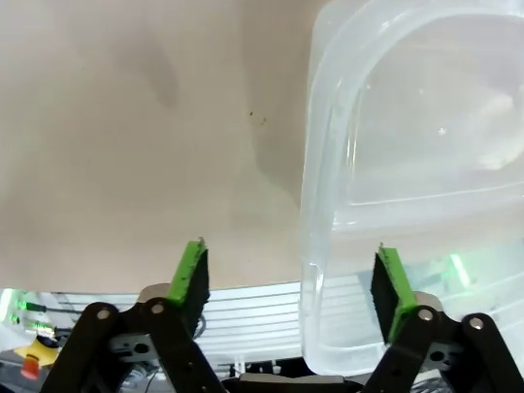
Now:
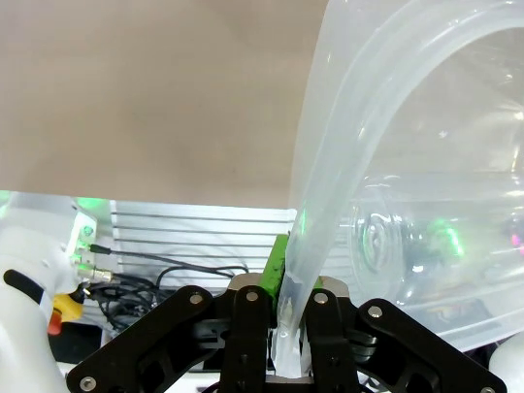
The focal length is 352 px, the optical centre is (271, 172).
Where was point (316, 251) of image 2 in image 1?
moved
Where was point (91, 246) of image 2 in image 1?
[27, 305]
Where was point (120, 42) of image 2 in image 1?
out of view
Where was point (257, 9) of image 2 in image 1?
out of view
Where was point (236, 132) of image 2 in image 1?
[16, 224]
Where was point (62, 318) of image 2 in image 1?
[39, 364]
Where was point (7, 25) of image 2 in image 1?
out of view
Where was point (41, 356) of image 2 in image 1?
out of view
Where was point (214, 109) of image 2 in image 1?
out of view
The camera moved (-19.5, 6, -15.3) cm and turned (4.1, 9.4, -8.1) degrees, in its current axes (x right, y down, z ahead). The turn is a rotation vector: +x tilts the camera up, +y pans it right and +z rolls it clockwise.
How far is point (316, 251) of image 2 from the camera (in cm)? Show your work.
Same point in image 1: it moved, so can't triangulate
Depth by eye: about 10.9 cm
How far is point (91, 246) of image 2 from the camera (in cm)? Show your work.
Same point in image 1: (27, 305)
Lens distortion: too large to triangulate
Depth by eye: about 50.4 cm
